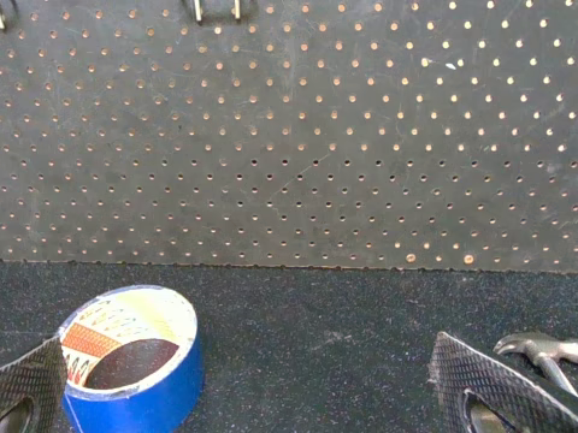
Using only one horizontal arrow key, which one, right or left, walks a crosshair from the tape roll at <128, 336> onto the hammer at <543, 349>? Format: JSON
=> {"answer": "right"}
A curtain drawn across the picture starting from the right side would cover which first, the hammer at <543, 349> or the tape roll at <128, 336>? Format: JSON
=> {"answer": "the hammer"}
